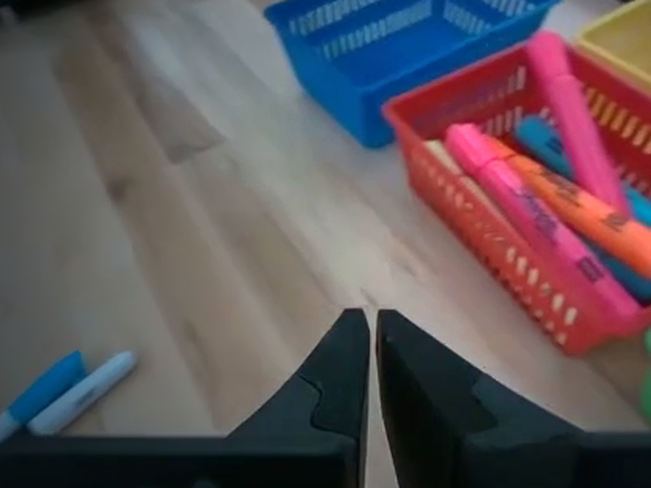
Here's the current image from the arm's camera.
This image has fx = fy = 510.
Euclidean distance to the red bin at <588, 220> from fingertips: 0.171 m
